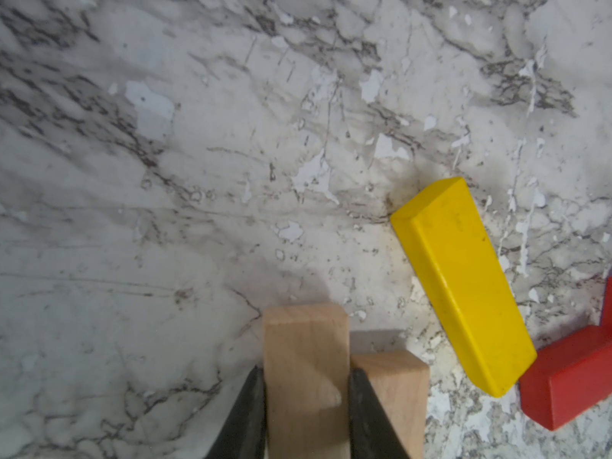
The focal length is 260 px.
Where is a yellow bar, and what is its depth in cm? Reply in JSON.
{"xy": [438, 223], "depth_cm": 10.0}
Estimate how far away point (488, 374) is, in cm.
11.3
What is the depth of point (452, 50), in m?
0.116
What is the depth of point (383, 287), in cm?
11.3
